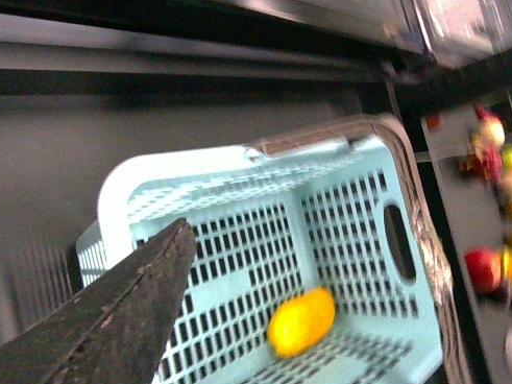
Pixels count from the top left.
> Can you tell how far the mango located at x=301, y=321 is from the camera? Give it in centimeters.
53.3 cm.
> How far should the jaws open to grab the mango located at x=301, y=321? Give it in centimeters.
6.4 cm.
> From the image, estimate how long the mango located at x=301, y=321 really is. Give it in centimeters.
10.4 cm.
